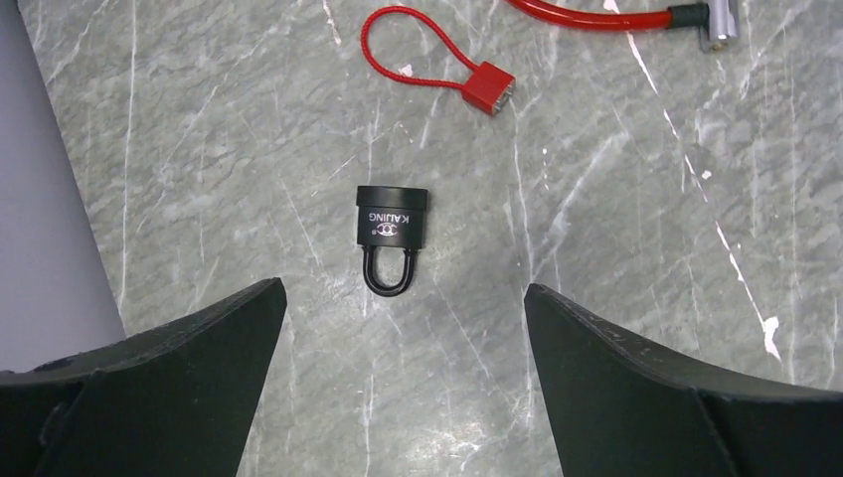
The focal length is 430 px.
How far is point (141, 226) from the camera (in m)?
0.39
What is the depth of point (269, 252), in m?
0.37
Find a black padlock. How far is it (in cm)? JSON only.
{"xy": [394, 206], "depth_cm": 33.5}
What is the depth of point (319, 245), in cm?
36.9
